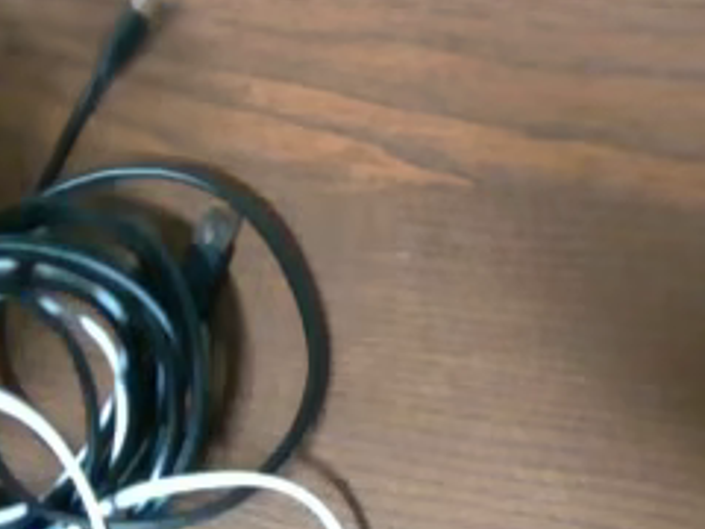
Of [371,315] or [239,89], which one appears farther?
[239,89]

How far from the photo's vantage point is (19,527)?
0.29m

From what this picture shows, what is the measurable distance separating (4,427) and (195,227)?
0.09m

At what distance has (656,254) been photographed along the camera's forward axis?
0.29m

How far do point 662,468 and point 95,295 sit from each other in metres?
0.18

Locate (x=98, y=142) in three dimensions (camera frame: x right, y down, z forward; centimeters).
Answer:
(-9.1, -4.3, 35.3)

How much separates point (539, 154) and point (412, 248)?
0.171ft

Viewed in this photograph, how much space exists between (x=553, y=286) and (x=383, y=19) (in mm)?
119

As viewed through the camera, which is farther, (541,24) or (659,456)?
(541,24)

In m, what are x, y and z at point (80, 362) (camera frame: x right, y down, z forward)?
(-0.090, 0.033, 0.317)

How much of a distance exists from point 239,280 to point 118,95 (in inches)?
3.57

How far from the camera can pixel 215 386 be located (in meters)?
0.31

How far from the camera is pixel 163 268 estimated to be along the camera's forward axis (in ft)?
1.02

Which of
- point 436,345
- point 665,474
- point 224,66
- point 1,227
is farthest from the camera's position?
point 224,66

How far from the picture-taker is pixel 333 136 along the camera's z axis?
13.16 inches

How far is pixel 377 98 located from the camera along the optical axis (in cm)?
33.7

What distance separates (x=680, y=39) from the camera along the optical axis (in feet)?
1.05

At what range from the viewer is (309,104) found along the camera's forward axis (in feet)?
1.12

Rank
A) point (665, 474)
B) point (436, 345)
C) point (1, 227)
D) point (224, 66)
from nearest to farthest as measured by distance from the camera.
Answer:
point (665, 474) → point (436, 345) → point (1, 227) → point (224, 66)

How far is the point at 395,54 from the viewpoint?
1.121 ft

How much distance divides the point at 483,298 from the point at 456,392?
0.104 feet

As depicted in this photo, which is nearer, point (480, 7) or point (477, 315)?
point (477, 315)

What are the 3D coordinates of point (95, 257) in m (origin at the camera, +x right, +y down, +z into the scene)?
(-0.082, -0.002, 0.309)
